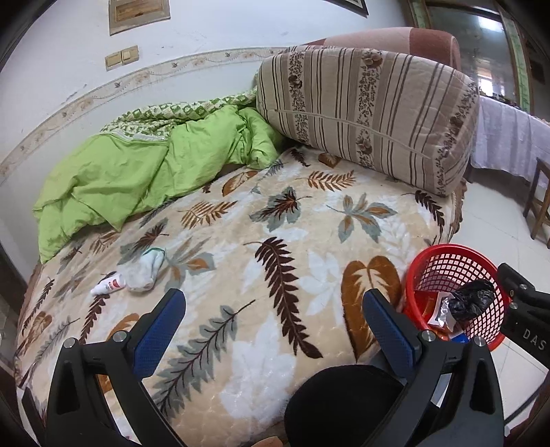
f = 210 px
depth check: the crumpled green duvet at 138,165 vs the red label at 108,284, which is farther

The crumpled green duvet

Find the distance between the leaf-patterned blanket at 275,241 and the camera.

38.9 cm

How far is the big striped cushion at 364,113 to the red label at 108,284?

73.3 cm

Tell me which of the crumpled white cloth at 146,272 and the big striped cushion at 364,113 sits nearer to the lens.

The crumpled white cloth

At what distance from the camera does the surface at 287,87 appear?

60.9 cm

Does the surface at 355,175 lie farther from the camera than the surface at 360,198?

Yes

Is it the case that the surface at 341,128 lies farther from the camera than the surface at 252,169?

No

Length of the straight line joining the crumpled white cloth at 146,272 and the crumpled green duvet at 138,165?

45.4 cm

